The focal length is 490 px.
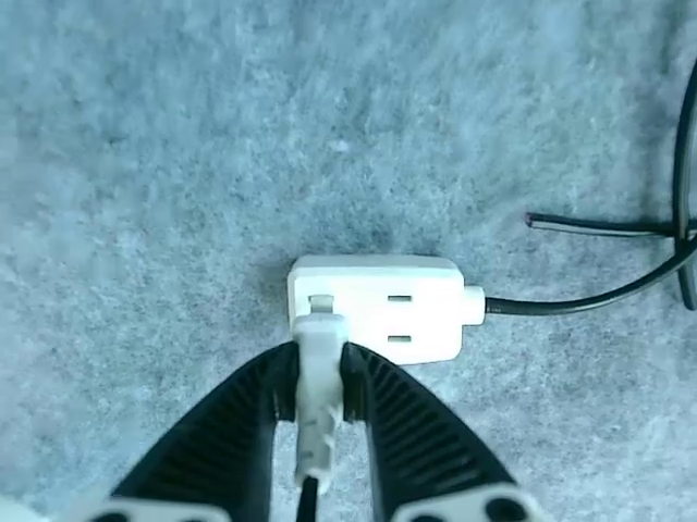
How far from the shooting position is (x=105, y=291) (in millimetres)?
136

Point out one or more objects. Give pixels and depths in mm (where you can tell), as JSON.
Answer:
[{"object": "outlet block", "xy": [396, 309], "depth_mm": 127}, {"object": "plug", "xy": [319, 332]}]

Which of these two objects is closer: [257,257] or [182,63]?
[182,63]

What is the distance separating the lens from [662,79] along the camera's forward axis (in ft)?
0.342

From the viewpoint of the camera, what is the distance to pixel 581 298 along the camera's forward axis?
131 mm

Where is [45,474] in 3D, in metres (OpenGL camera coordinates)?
(-0.112, -0.076, -0.174)

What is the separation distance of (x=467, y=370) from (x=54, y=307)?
0.392 feet

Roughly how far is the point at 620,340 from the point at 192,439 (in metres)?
0.113

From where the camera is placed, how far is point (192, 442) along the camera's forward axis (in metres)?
0.089

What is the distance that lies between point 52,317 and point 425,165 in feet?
0.371

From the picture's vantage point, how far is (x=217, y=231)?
12.6 cm

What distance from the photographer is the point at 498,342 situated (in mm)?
139

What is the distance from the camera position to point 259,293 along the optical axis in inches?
5.29

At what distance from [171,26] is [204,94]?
0.014 metres

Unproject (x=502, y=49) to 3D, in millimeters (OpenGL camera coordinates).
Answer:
(30, 44, -103)

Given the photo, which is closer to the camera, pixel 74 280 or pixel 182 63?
pixel 182 63

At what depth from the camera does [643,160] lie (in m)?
0.112

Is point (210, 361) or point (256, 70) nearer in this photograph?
point (256, 70)
